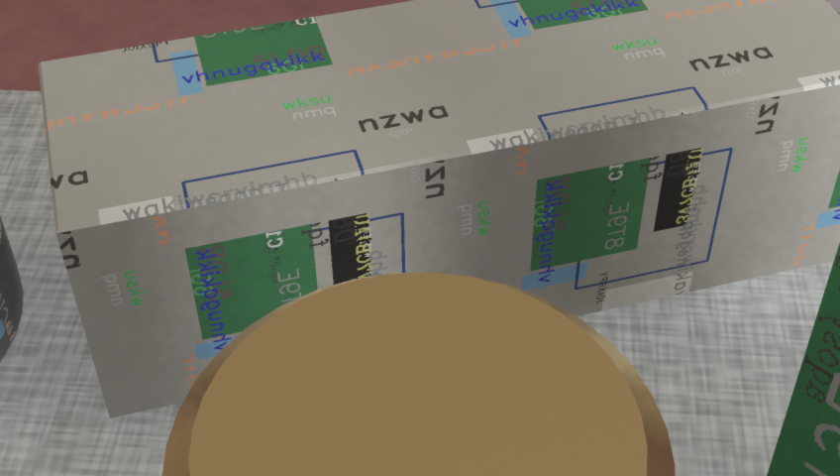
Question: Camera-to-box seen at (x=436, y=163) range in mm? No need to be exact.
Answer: I'd estimate 291 millimetres.

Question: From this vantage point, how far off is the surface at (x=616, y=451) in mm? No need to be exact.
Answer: Depth: 160 millimetres.

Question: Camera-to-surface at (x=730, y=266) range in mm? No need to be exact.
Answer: Estimated at 346 millimetres.

